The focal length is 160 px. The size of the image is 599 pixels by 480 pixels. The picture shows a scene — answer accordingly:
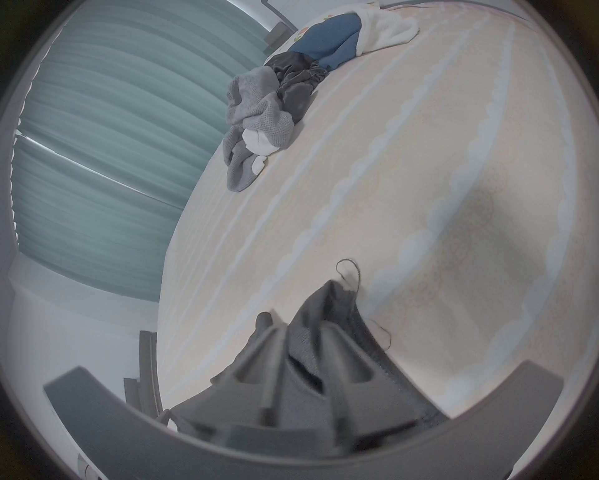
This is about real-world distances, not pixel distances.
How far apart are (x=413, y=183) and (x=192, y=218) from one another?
71.8cm

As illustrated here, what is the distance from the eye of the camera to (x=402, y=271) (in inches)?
3.40

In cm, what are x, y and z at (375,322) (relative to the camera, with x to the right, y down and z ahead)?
(4.7, 5.0, 8.7)

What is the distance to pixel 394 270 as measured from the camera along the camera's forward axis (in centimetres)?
9.0

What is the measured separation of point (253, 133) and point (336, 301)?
0.937ft

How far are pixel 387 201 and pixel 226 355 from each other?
9.70 inches

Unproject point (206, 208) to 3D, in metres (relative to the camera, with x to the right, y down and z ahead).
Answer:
(-0.285, -0.098, 0.453)

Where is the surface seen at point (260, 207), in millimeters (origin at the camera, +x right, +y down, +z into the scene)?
(-53, -45, 218)

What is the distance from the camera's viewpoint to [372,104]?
0.14 m

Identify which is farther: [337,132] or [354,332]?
[337,132]

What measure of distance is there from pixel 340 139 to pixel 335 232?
0.11m

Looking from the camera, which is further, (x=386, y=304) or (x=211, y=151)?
(x=211, y=151)

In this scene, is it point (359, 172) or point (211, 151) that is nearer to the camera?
point (359, 172)

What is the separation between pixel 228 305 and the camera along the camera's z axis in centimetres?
20.0

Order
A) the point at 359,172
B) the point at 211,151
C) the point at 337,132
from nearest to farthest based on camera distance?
1. the point at 359,172
2. the point at 337,132
3. the point at 211,151

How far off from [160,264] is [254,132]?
82.00 inches

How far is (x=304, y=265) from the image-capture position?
137 mm

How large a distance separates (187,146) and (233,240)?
1.36 meters

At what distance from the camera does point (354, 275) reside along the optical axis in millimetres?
106

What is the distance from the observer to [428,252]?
79mm

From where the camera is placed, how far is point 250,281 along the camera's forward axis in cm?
18.2

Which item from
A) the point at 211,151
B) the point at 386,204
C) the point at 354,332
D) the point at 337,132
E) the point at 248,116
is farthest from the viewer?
the point at 211,151

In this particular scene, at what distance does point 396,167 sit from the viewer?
10.6cm
